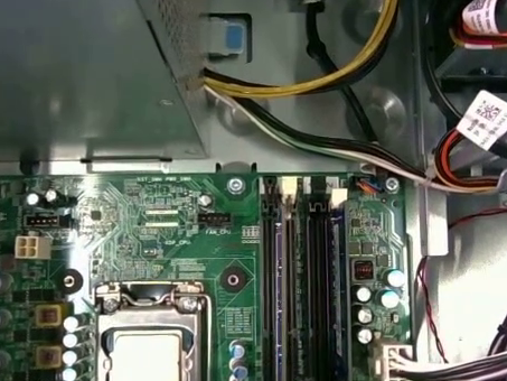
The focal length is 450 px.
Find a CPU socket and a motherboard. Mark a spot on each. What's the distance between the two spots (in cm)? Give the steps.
CPU socket: pixel (149, 358), depth ≈ 19.5 cm
Motherboard: pixel (90, 318), depth ≈ 20.0 cm
Gap across the image ≈ 3.2 cm
Depth gap = 20.0 - 19.5 = 0.5 cm
Total distance = sqrt(gap across the image^2 + depth gap^2) = sqrt(3.2^2 + 0.5^2) = 3.2 cm
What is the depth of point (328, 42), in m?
0.225
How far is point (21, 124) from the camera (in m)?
0.163
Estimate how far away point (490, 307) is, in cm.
22.0
